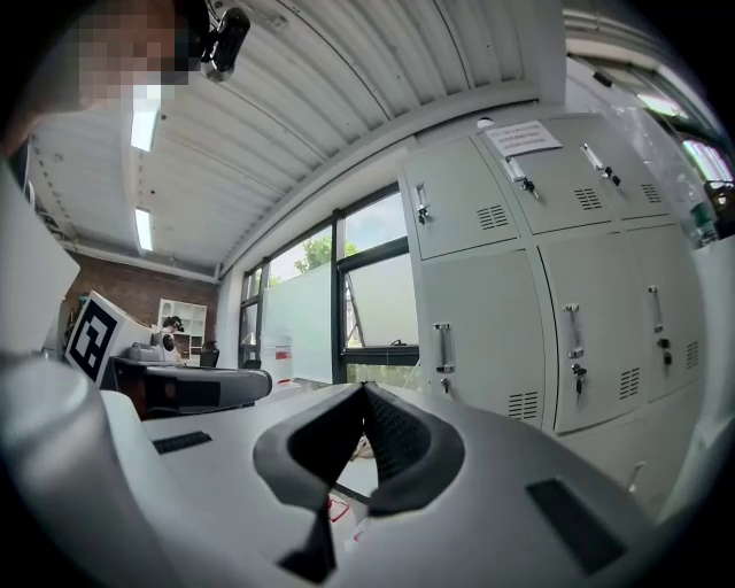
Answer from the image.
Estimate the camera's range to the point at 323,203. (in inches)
66.7 inches.
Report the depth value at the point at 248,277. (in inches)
122.5 inches.
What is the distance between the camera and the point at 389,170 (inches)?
52.3 inches.
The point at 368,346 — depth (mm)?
1423 millimetres.
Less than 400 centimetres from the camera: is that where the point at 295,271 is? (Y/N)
Y.
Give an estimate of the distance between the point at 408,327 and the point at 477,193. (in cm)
102.2 centimetres.
